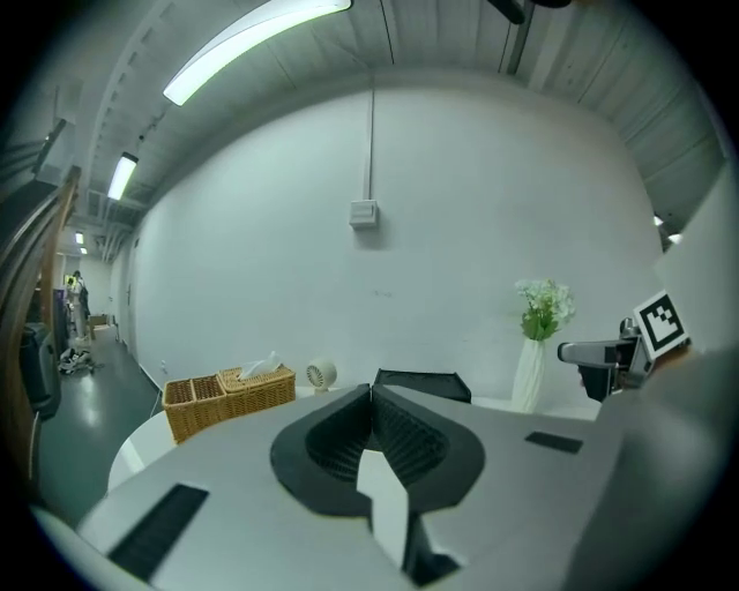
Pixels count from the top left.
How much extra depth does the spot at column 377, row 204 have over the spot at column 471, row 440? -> 19.5 inches.
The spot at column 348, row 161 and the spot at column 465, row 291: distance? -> 26.6 inches.
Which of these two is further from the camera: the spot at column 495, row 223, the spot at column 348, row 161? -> The spot at column 348, row 161.
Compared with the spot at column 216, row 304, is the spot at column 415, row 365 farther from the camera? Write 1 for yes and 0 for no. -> 0
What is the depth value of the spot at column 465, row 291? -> 19.7 inches.
